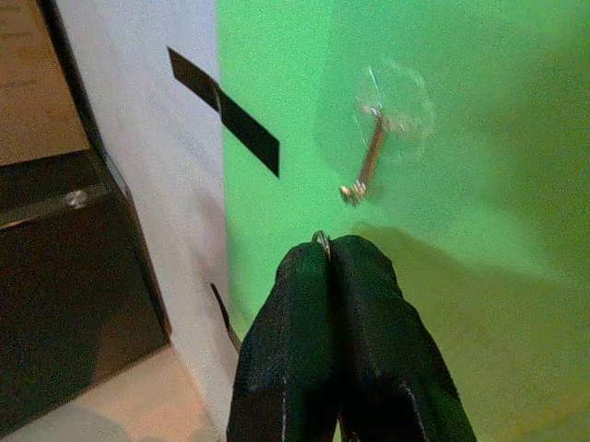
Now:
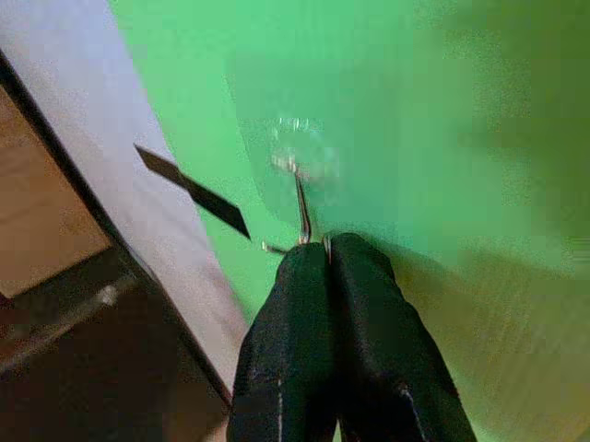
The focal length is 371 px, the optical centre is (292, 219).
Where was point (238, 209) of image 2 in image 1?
[278, 144]
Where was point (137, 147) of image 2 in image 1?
[171, 52]
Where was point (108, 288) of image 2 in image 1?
[79, 192]
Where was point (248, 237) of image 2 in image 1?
[277, 176]
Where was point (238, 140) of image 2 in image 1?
[317, 71]
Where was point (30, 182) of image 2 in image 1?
[20, 56]
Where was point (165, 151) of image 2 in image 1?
[209, 62]
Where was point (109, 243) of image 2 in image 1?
[88, 147]
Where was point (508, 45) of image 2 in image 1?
out of view
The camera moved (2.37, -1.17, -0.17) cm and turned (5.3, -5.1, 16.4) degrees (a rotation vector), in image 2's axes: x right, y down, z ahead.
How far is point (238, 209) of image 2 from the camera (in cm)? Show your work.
Match in image 1: (278, 144)
Lens distortion: small
Without the rotation = (278, 144) rotated by (-5.3, 5.1, -16.4) degrees = (295, 181)
Shift in x = 295 - 238 = 57 px
Pixels from centre = 295 - 292 = 3 px
Depth = (focal length * move right - pixels from centre * move ahead) / shift = (371 * 2.37 - 3 * (-0.17)) / 57 = (879.27 - (-0.51)) / 57 = 879.78 / 57 = 15.4 cm
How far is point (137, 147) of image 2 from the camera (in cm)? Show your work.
Match in image 1: (171, 52)
Lens distortion: small
Without the rotation = (171, 52) rotated by (-5.3, 5.1, -16.4) degrees = (175, 129)
Shift in x = 175 - 137 = 38 px
Pixels from centre = 175 - 292 = -117 px
Depth = (focal length * move right - pixels from centre * move ahead) / shift = (371 * 2.37 - (-117) * (-0.17)) / 38 = (879.27 - 19.89) / 38 = 859.38 / 38 = 22.6 cm
